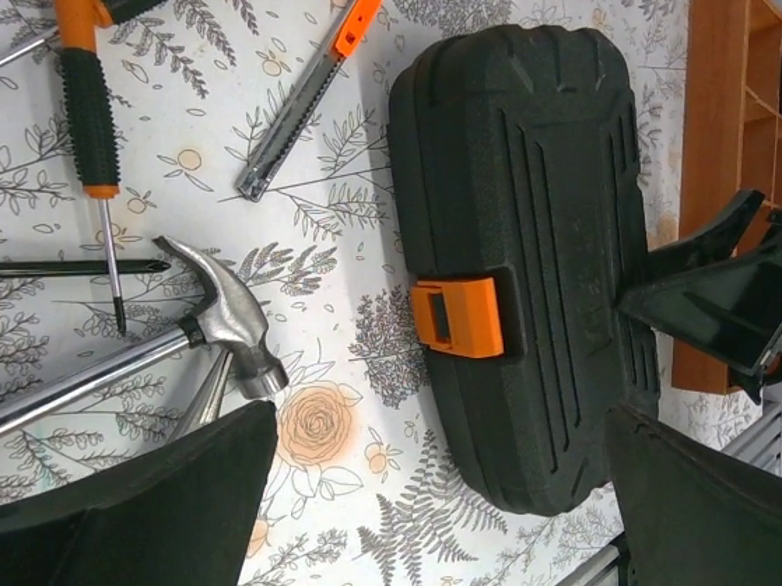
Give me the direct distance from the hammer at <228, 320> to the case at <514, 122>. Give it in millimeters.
147mm

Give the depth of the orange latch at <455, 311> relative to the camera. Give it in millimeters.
Around 255mm.

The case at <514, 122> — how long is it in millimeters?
around 239mm

